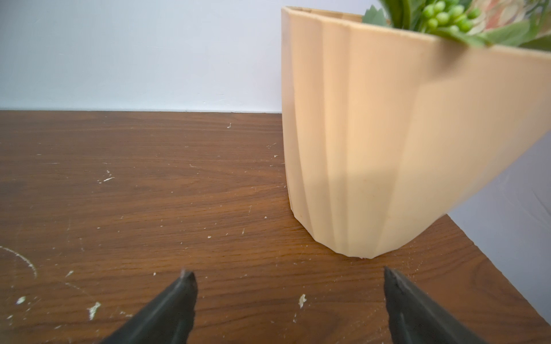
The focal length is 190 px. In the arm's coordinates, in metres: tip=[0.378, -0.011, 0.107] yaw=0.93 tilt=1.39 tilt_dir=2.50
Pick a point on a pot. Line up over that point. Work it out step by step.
Pot: pixel (388, 134)
Going straight down, the gripper lands at: (281, 339)
Offset right in the picture ~ 0.047 m
Offset up in the picture ~ 0.041 m
Picture right, in the arm's axes = (cos(yaw), sin(yaw)) = (cos(0.93), sin(0.93)) = (0.598, 0.802)
Picture up, in the arm's axes = (-sin(yaw), cos(yaw)) = (-0.802, 0.598)
Move = offset right * picture right + offset up * picture up = 0.047 * (0.598, 0.802) + 0.041 * (-0.802, 0.598) = (-0.005, 0.062) m
Goal = tip + move = (0.378, -0.011) + (-0.005, 0.062) = (0.373, 0.051) m
Distance to move = sqrt((-0.005)**2 + 0.062**2) = 0.062 m
Lined up to begin with (within 0.02 m)? 0.062 >= 0.02, so no
